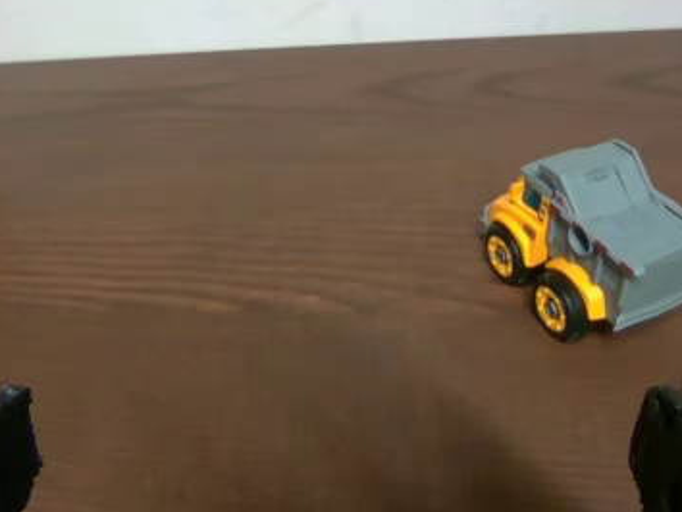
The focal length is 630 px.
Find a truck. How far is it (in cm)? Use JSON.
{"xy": [592, 239], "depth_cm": 26.7}
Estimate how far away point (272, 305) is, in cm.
33.7
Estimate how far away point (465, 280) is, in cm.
33.8
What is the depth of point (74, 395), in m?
0.301
